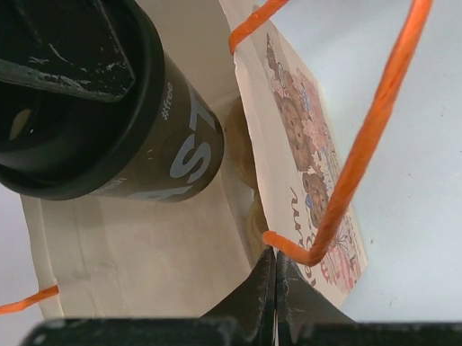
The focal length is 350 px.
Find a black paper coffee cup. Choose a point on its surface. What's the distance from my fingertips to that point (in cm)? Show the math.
Where the fingertips would meet: pixel (276, 260), depth ≈ 14.9 cm
Black paper coffee cup: pixel (150, 146), depth ≈ 14.1 cm
Ahead = object depth - fingertip depth = 14.1 - 14.9 = -0.8 cm
Right of the fingertips ≈ -5.0 cm
Down from the fingertips ≈ -4.7 cm
Straight-line distance = √(ahead² + right² + down²) = √((-0.8)² + (-5.0)² + (-4.7)²) = 6.9 cm
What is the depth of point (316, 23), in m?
0.383
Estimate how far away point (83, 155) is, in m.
0.128
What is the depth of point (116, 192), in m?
0.155
